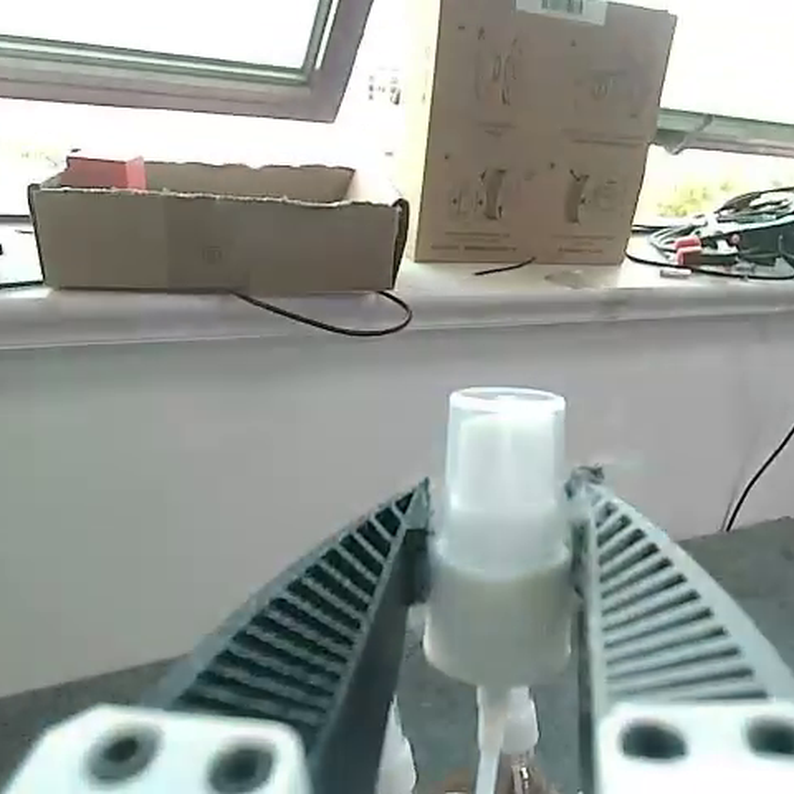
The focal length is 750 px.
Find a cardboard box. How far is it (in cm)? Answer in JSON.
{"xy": [272, 230], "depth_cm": 38.7}
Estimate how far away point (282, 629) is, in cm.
9.5
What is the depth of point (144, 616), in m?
0.50
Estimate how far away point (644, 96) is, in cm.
53.7
